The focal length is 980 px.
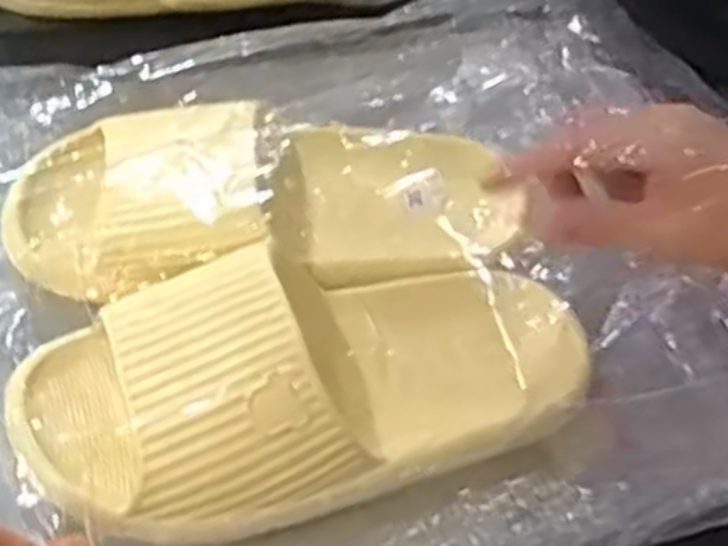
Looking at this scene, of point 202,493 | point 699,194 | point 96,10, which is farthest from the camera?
point 96,10

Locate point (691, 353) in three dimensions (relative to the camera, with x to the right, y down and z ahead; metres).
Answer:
(0.148, 0.036, 0.499)

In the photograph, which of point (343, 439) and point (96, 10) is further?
point (96, 10)

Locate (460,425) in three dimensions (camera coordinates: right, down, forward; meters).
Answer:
(0.038, 0.065, 0.443)

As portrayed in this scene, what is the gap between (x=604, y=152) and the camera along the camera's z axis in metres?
0.45

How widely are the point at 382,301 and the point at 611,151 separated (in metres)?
0.12

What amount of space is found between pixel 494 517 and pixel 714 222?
0.15m

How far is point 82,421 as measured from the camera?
1.289 ft

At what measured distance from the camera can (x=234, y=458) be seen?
0.39 m

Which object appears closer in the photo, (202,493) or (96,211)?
(202,493)

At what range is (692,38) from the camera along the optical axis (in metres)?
0.63

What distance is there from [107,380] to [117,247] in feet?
0.21

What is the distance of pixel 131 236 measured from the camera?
42.7cm

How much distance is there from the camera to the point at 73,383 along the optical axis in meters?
0.41

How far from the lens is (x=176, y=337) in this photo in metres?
0.40

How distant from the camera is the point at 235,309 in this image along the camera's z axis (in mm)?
395

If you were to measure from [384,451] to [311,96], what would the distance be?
0.21 meters

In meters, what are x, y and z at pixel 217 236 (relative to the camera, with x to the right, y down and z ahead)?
(-0.062, -0.015, 0.407)

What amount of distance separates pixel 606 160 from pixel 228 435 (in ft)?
0.67

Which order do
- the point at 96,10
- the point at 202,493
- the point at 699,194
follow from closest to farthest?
the point at 202,493 < the point at 699,194 < the point at 96,10

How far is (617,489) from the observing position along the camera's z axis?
441mm

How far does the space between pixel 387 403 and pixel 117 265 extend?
134 millimetres
